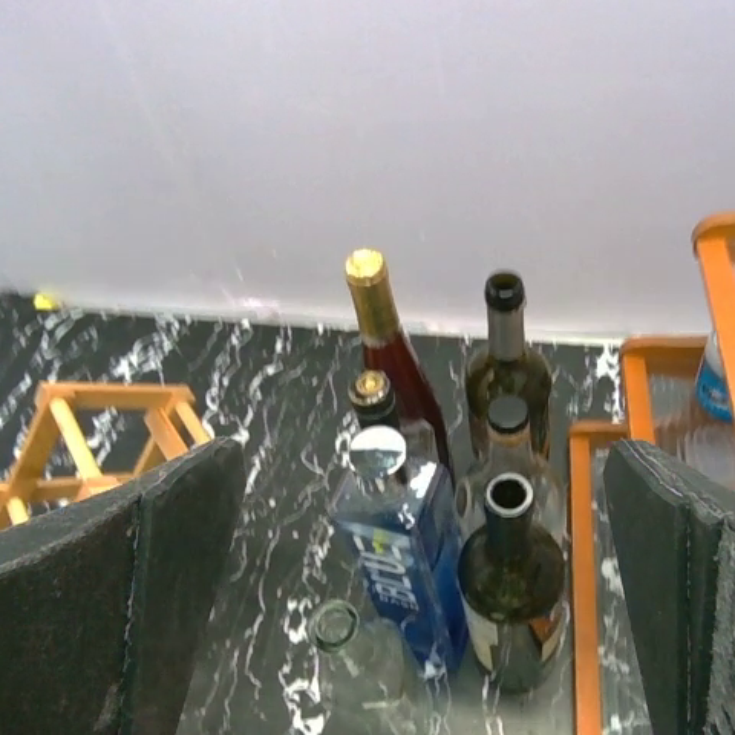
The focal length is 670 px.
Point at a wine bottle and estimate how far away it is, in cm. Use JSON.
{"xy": [506, 371], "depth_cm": 52.7}
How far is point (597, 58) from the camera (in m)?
0.583
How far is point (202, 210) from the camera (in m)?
0.791
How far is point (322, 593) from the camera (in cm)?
64.5
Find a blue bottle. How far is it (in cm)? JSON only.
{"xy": [394, 498], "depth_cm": 38.3}
